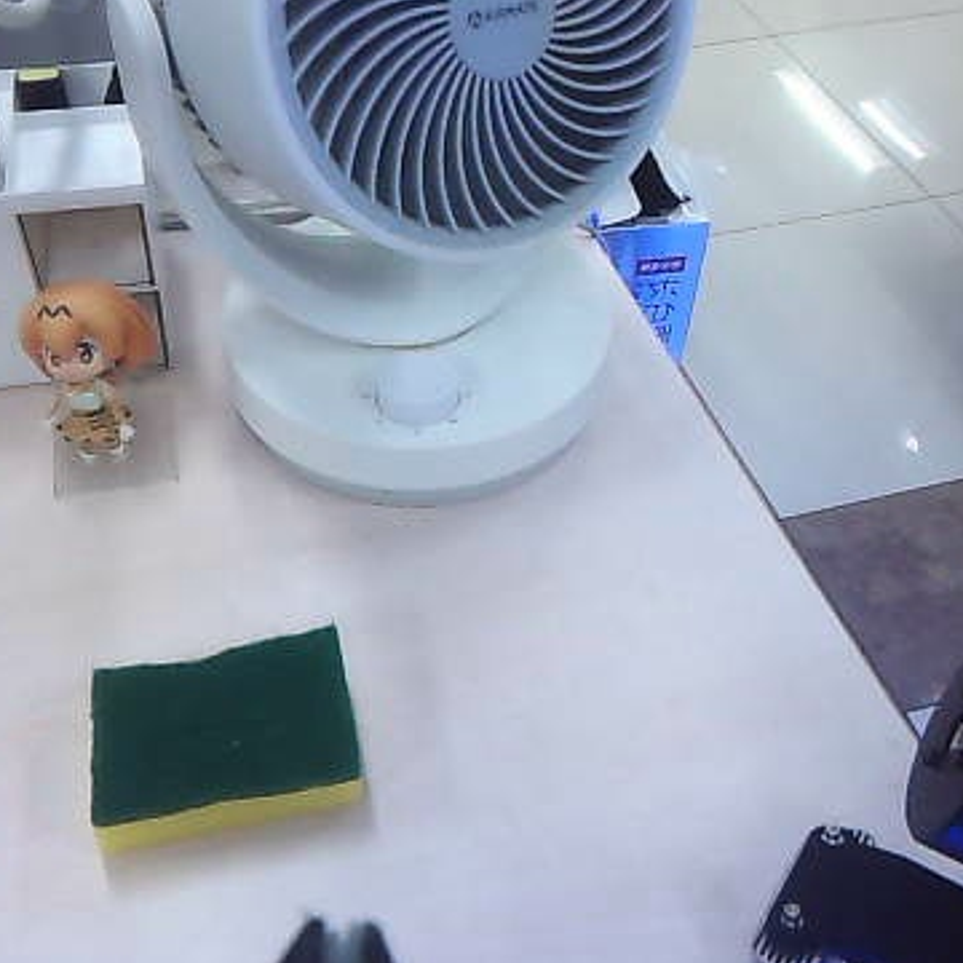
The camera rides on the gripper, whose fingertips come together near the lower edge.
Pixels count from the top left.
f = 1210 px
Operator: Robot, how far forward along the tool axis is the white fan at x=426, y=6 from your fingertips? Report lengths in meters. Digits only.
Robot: 0.401
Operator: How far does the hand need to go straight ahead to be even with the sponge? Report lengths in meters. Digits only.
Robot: 0.299
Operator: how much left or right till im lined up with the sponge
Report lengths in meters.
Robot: left: 0.082
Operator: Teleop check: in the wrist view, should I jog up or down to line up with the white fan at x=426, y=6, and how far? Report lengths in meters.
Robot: up: 0.004
